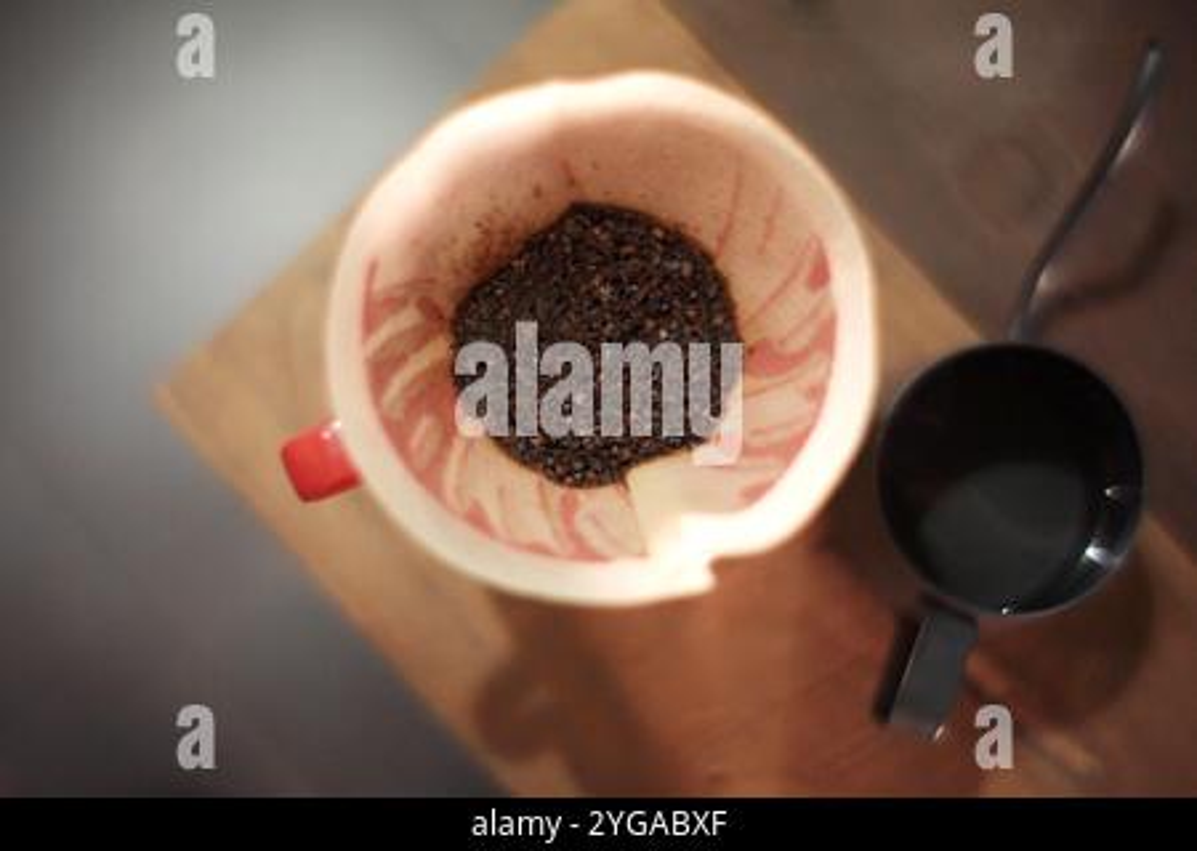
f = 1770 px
The range from the camera to the paper coffee filter seen at <522, 198> is 41.8 cm.
The cup handle seen at <932, 671> has a depth from the camera of 44.1 cm.
Between the spot at pixel <1025, 530> and the spot at pixel <650, 123>, the nearer to the camera turns out to be the spot at pixel <650, 123>.
